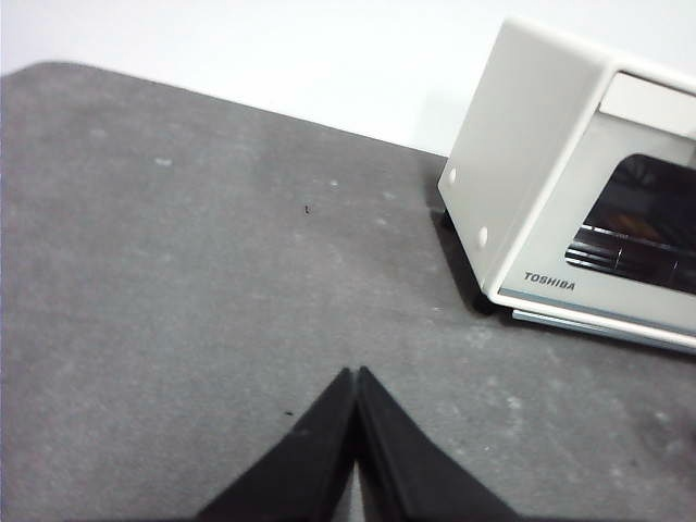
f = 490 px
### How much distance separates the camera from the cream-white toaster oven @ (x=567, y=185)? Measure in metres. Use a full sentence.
From where the picture was taken, the cream-white toaster oven @ (x=567, y=185) is about 0.328 metres away.

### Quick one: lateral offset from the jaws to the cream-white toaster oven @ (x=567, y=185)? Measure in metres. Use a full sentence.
To be in line with the cream-white toaster oven @ (x=567, y=185), the fingertips should slide 0.139 metres right.

